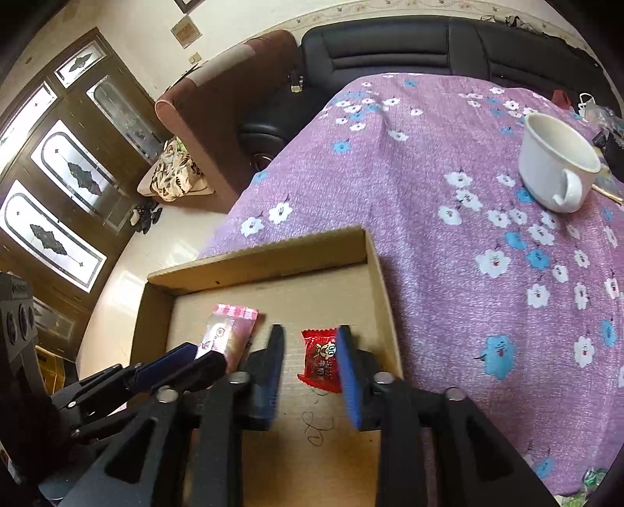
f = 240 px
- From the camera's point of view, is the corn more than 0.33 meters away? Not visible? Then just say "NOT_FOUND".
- NOT_FOUND
- The surface at (304, 202) is how far from the camera? A rough figure will do.
- I'd say 0.22 meters.
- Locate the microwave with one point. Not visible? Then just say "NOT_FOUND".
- NOT_FOUND
- Which one is less deep in the scene, the surface at (377, 197) or the surface at (119, 350)?
- Looks like the surface at (377, 197).
